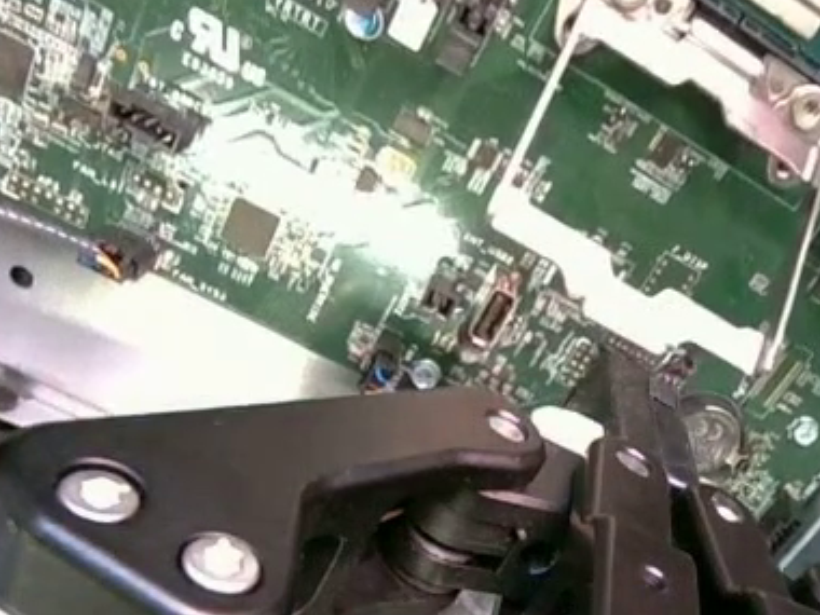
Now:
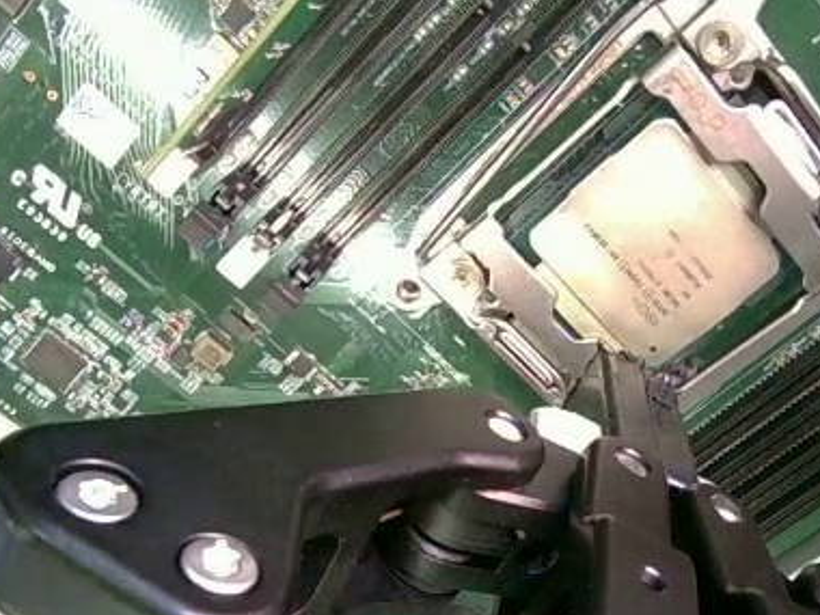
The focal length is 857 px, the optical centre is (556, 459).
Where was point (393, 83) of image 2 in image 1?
out of view
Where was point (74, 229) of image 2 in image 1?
[239, 71]
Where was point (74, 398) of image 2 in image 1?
[275, 263]
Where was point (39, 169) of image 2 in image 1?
[194, 13]
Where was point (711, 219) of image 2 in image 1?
out of view
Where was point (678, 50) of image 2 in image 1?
out of view
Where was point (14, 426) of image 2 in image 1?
[226, 312]
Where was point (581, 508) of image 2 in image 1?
on the gripper
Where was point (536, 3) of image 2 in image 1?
out of view
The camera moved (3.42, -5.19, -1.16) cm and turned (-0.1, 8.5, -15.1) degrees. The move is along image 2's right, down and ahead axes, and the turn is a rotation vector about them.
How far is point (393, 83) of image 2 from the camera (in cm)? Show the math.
Same point in image 1: out of view, so can't triangulate
Depth ≈ 16.5 cm
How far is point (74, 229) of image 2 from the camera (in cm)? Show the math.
Same point in image 1: (239, 71)
Lens distortion: small
Corrected for the turn = (239, 71) rotated by (0.1, -8.5, 15.1) degrees = (209, -45)
Shift in y = -45 - 229 = -274 px
Pixels from centre = -45 - 459 = -504 px
Depth = (focal length · move down - pixels from centre · move ahead) / shift = (857 · (-5.19) - (-504) · (-1.16)) / (-274) = (-4447.83 - 584.64) / (-274) = -5032.47 / (-274) = 18.4 cm
